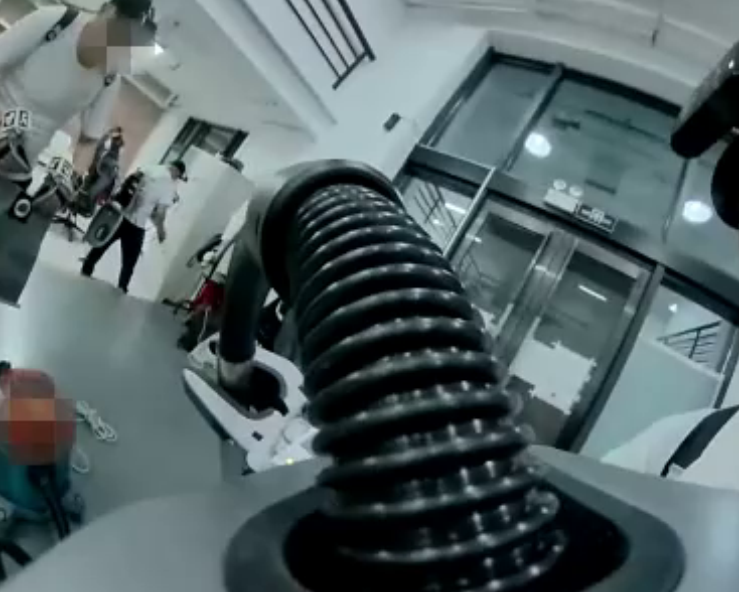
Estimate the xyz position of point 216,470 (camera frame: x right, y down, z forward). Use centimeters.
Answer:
(-88.2, 93.1, 155.4)

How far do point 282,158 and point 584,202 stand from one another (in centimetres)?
339.8

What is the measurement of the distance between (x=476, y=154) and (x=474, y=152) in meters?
0.043

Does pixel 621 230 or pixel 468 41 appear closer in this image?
pixel 621 230

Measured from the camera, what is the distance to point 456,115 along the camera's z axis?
322.5cm

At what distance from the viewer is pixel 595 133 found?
2.387 metres

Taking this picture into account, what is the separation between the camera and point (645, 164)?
2.078 m

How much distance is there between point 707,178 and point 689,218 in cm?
58.6

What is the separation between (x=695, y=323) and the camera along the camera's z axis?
5.210 feet

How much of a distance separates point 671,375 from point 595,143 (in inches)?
94.72

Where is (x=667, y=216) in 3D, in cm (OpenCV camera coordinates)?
(266.9, -77.7, 189.7)

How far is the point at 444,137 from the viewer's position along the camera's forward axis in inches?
127.33

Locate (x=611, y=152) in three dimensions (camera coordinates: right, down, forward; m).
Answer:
(2.343, -1.518, 2.274)

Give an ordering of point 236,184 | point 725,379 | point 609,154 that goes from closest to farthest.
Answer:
point 725,379 < point 609,154 < point 236,184

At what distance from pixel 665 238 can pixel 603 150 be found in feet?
3.742

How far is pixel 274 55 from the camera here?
8.525 feet

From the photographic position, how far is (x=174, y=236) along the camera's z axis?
3524mm

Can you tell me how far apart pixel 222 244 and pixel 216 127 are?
13.193 feet

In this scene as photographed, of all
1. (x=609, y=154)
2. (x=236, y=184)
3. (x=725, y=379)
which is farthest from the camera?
(x=236, y=184)

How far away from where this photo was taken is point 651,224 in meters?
1.969

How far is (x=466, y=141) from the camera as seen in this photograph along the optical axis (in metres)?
3.087

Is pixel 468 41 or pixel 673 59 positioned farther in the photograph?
pixel 468 41

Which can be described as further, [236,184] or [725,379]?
[236,184]
